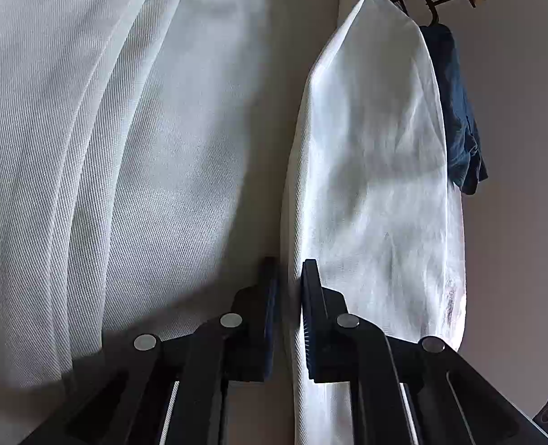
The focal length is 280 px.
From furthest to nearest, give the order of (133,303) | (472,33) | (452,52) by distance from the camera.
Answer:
(472,33) → (452,52) → (133,303)

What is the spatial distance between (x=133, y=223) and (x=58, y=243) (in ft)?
0.096

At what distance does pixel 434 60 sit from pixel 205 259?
43.5cm

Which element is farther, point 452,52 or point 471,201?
point 471,201

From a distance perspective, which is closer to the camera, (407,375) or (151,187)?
(407,375)

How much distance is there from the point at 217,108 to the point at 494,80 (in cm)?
142.5

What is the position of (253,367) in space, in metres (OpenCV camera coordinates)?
(-0.006, 0.043, 0.074)

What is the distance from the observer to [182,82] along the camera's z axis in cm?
10.1

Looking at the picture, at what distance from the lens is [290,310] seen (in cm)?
11.9

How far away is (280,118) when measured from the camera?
13.9cm

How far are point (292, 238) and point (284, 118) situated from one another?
64 millimetres

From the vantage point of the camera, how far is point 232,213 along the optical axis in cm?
11.5

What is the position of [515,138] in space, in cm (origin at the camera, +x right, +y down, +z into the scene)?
(103.7, -33.4, 82.1)

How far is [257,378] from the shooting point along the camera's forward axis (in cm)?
7.7

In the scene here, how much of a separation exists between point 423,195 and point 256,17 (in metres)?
0.193

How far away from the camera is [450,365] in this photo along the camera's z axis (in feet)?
0.209

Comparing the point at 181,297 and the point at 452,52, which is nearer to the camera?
the point at 181,297

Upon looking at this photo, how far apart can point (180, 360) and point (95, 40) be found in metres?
0.120

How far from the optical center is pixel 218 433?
4.9 centimetres

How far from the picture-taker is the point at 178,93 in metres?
0.100

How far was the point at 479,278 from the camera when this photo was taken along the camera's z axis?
0.940 metres

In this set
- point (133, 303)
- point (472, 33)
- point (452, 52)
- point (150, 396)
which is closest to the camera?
point (150, 396)

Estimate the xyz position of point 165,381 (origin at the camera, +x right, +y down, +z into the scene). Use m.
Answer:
(-0.032, 0.048, 0.069)
